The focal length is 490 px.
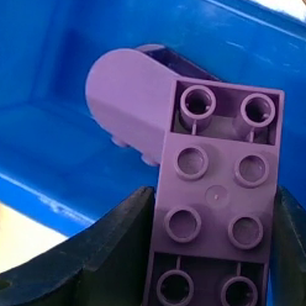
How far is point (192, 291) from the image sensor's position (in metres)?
0.122

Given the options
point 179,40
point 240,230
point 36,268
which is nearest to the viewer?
point 36,268

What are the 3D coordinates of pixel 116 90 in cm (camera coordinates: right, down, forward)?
(-1.5, -2.6, 20.6)

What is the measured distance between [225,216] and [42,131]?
0.391 feet

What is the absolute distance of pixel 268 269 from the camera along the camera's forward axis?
4.87 inches

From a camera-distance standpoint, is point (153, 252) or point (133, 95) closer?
point (153, 252)

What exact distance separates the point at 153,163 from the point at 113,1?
8.1 centimetres

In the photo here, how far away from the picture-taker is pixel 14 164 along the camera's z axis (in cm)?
18.6

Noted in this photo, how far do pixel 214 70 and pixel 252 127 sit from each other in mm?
100

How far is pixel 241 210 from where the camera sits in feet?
0.411

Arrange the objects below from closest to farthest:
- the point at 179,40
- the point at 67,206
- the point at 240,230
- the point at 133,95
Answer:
the point at 240,230
the point at 67,206
the point at 133,95
the point at 179,40

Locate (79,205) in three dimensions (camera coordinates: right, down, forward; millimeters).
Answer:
(-25, 18, 174)

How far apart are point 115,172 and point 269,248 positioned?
0.314ft

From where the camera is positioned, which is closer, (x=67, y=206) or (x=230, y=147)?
(x=230, y=147)

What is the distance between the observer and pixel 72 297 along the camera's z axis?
77mm

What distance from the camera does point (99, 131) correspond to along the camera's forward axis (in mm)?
242

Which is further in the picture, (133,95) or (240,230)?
(133,95)

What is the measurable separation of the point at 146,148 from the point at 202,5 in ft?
0.229

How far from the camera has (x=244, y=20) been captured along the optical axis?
0.690 feet

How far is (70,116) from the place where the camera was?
0.246m

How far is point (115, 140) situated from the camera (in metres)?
0.218

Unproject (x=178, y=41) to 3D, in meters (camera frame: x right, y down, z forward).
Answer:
(0.012, -0.052, 0.224)

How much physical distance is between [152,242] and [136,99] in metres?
0.088
